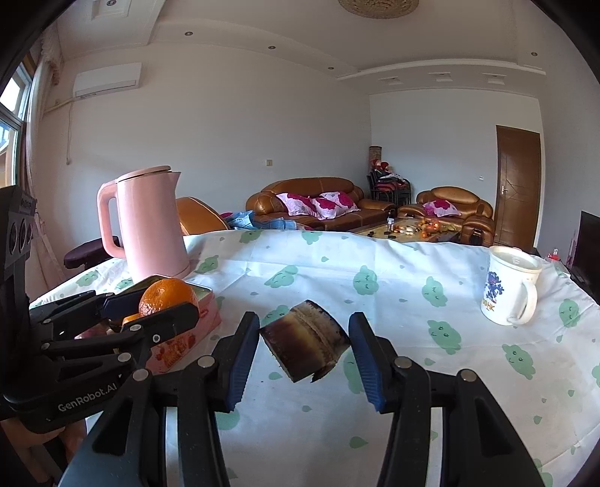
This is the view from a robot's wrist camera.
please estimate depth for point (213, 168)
2396 mm
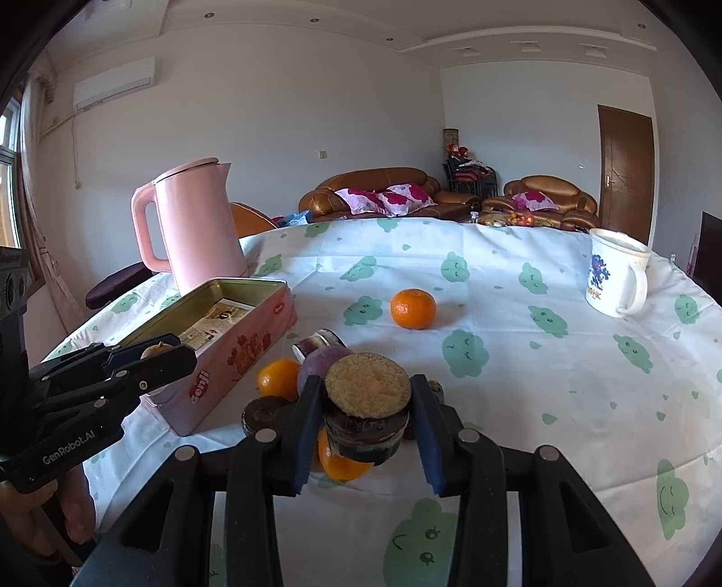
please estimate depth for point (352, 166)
2971 mm
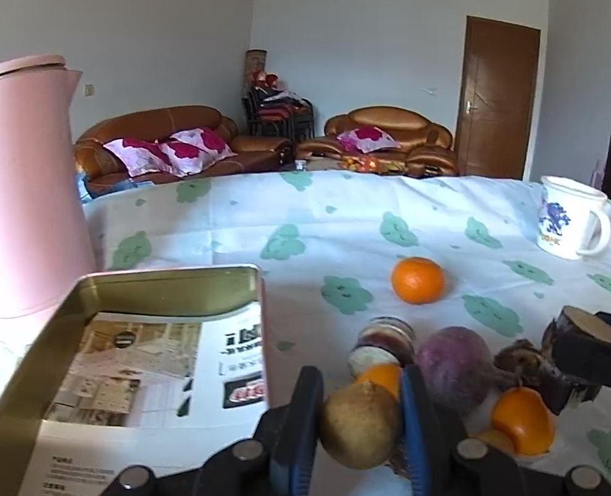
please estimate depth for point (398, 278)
314 mm
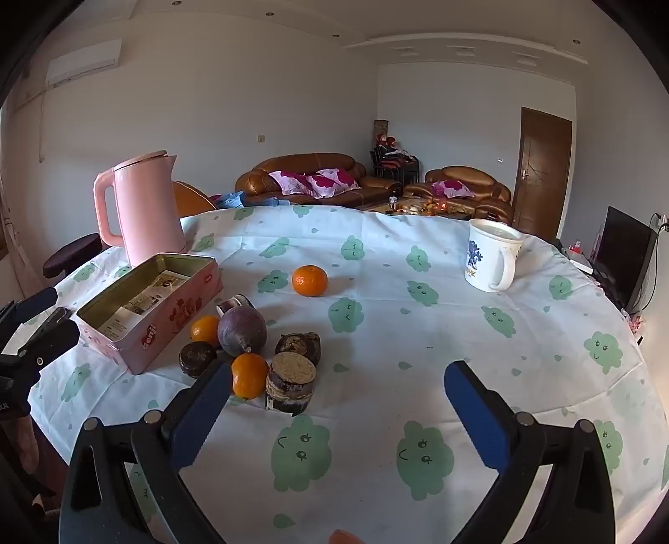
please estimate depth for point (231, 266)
421 mm
